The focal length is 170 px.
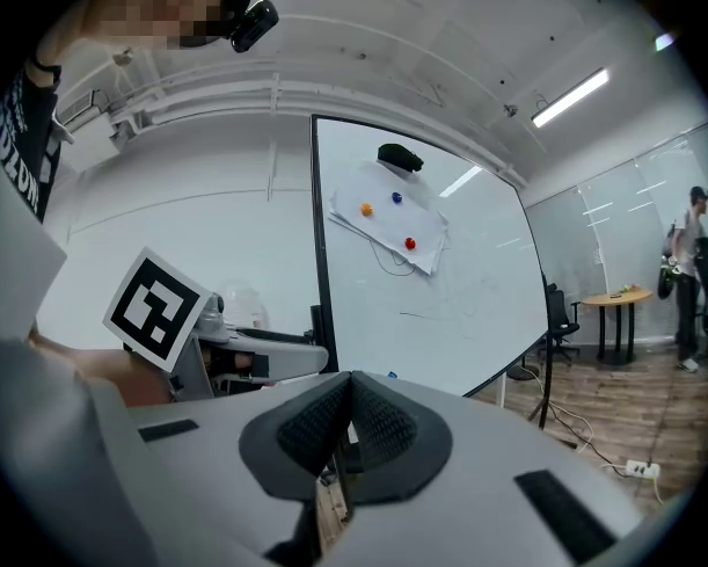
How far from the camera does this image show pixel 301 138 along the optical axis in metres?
1.49

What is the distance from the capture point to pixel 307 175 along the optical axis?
143.0cm

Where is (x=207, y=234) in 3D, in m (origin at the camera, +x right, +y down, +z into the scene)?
(-1.120, -0.379, 1.086)

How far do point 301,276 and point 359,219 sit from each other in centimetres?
96.2

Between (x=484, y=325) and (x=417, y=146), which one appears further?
(x=417, y=146)

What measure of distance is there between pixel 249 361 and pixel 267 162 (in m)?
1.83

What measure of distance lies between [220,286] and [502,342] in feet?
4.88

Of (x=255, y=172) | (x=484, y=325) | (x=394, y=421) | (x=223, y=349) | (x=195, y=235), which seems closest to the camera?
(x=394, y=421)

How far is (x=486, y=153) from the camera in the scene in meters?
1.70

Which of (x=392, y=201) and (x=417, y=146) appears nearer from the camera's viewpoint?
(x=392, y=201)

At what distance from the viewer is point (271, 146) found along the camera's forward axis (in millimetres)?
1371

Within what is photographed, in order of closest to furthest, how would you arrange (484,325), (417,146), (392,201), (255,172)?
(392,201), (484,325), (417,146), (255,172)

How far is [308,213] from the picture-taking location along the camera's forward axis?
136.9 cm

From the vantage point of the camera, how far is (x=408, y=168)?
0.44 meters

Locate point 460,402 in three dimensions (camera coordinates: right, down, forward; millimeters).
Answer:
(50, 56, 65)

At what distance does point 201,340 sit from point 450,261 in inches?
21.19

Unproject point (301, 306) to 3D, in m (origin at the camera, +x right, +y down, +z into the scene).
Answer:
(-0.375, 0.167, 1.218)

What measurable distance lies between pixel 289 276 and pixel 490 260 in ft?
3.91

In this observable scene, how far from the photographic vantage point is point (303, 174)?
1419 millimetres

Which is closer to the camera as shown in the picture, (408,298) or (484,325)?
(408,298)

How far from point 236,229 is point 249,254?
246 mm

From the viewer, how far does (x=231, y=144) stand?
1.25 m

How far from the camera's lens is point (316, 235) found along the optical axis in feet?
1.17
